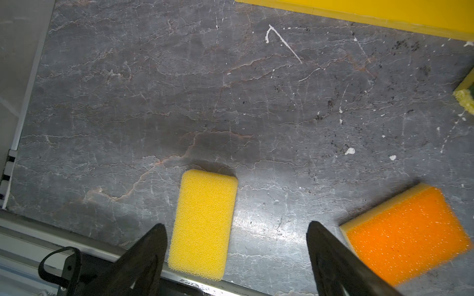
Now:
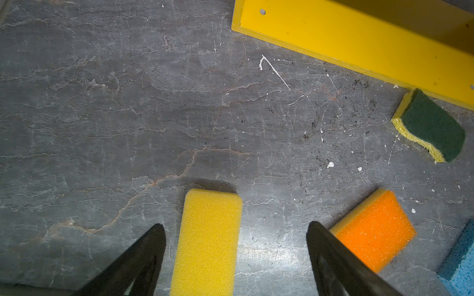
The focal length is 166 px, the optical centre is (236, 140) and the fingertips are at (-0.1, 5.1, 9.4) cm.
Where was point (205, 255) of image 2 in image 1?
[198, 231]
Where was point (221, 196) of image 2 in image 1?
[215, 178]
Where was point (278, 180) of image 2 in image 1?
[281, 166]
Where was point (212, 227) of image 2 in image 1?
[206, 206]
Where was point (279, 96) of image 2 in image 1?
[288, 72]
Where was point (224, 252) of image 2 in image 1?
[217, 231]
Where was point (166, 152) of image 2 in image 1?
[170, 134]
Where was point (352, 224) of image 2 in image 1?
[370, 223]
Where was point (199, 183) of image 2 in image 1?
[199, 164]
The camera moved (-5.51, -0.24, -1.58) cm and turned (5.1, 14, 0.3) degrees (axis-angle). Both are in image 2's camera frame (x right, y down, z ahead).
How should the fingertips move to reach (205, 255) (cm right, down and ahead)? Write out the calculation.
In image 1: (198, 231)
Lens distortion: small
With the camera's turn undone = (198, 231) rotated by (-5.1, -14, -0.3) degrees = (149, 262)
Shift in x = 149 − 205 = -56 px
Pixels from centre = 149 − 236 = -87 px
Depth = (focal length × move right − pixels from centre × move ahead) ÷ shift = (166 × (-5.51) − (-87) × (-1.58)) ÷ (-56) = (-914.66 − 137.46) ÷ (-56) = -1052.12 ÷ (-56) = 18.8 cm
Right of the camera ≈ -3.6 cm
Down from the camera ≈ 12.2 cm
Offset = (right, down, depth) − fingertips = (-3.6, 12.2, 18.8) − (-0.1, 5.1, 9.4) = (-3.5, 7.1, 9.4) cm
Between the fingers? no
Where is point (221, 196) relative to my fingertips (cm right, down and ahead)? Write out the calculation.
In image 1: (215, 178)
Lens distortion: small
With the camera's turn undone = (215, 178) rotated by (-5.1, -14, -0.3) degrees = (171, 197)
Shift in x = 171 − 221 = -50 px
Pixels from centre = 171 − 236 = -65 px
Depth = (focal length × move right − pixels from centre × move ahead) ÷ shift = (166 × (-5.51) − (-65) × (-1.58)) ÷ (-50) = (-914.66 − 102.7) ÷ (-50) = -1017.36 ÷ (-50) = 20.3 cm
Right of the camera ≈ -1.8 cm
Down from the camera ≈ 6.5 cm
Offset = (right, down, depth) − fingertips = (-1.8, 6.5, 20.3) − (-0.1, 5.1, 9.4) = (-1.7, 1.4, 10.9) cm
Between the fingers? no
